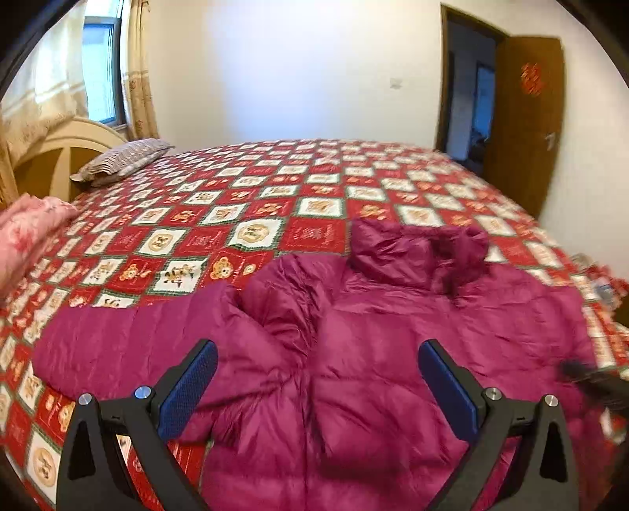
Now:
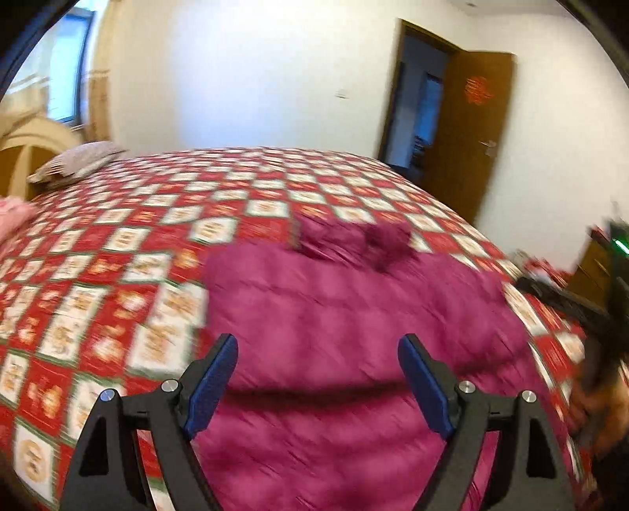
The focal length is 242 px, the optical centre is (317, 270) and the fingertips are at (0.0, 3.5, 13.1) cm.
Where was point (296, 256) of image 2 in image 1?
[350, 273]
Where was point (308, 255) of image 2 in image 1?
[365, 274]
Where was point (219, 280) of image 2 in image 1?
[254, 295]
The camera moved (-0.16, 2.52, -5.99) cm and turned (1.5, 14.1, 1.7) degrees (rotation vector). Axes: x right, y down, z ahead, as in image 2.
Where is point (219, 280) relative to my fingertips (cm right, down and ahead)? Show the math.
Match in image 1: (254, 295)
Lens distortion: too large to triangulate
Estimated depth ~ 24.5 cm
Right of the camera ~ -10.5 cm
Down from the camera ~ 1.0 cm
Offset = (right, down, depth) - fingertips = (-10.5, 1.0, 24.5) - (0.0, 3.5, 13.1) = (-10.5, -2.5, 11.4) cm
If I closed now, would that point be between the fingertips? no
